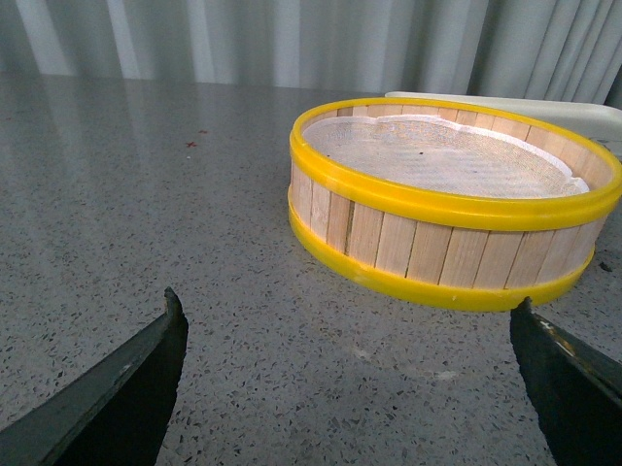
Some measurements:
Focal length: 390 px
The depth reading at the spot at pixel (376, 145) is 355mm.
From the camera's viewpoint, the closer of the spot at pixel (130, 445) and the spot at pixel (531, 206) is the spot at pixel (130, 445).
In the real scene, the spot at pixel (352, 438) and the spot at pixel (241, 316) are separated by 84mm, point to point.
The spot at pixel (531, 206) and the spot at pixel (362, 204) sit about 81mm from each other.
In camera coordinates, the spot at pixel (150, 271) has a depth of 234mm.
